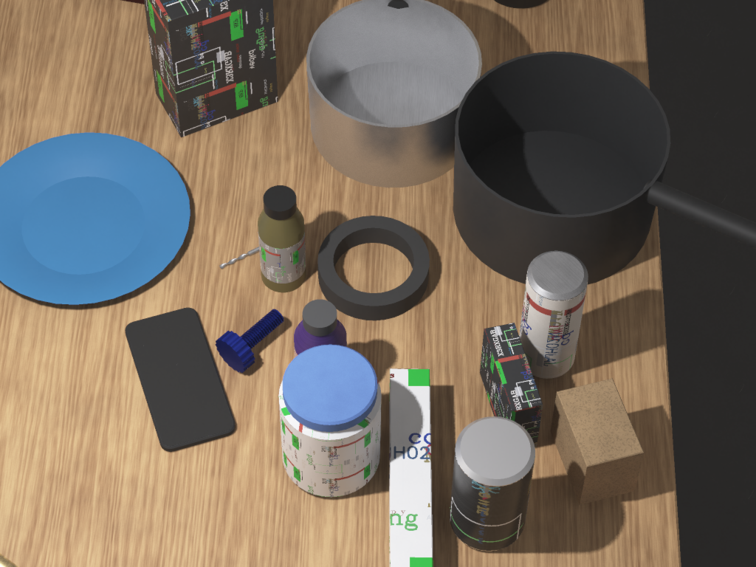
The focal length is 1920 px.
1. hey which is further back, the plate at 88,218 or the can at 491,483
the plate
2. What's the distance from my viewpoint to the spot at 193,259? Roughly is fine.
1.8 meters
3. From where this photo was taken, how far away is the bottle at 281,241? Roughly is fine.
1.7 meters
